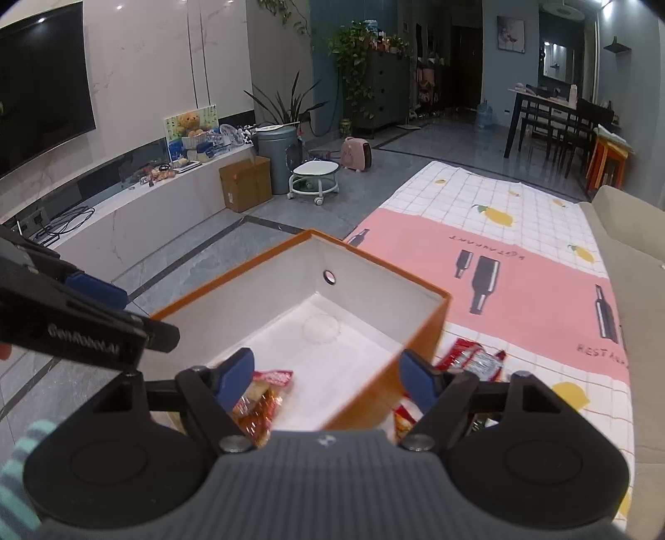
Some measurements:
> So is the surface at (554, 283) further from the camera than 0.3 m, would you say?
Yes.
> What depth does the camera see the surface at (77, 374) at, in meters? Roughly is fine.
0.78 m or so.
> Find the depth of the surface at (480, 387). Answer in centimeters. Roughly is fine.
The surface at (480, 387) sits about 8 cm away.
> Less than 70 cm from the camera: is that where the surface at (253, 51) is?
No.
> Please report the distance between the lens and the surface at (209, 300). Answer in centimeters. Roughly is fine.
About 34 cm from the camera.
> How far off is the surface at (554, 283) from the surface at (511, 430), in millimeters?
Estimated: 573 mm.
